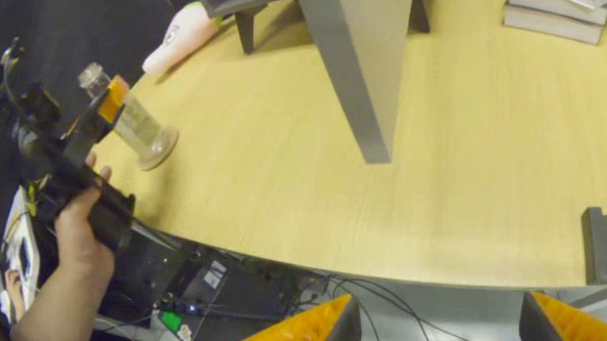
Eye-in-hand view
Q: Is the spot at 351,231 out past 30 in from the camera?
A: No.
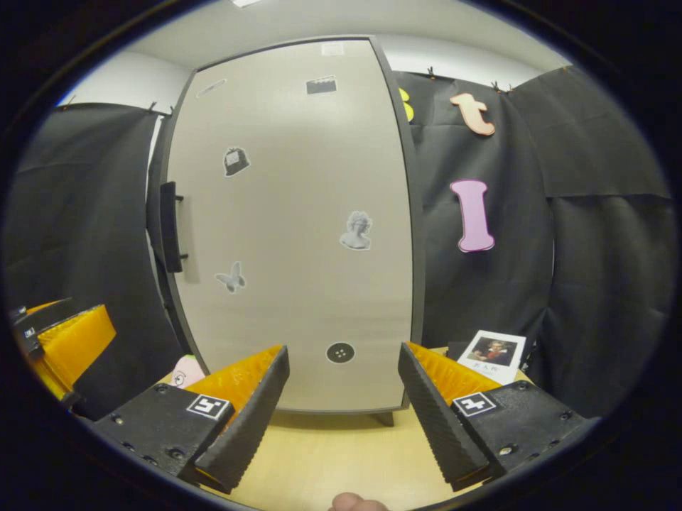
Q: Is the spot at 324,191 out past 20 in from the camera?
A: No.
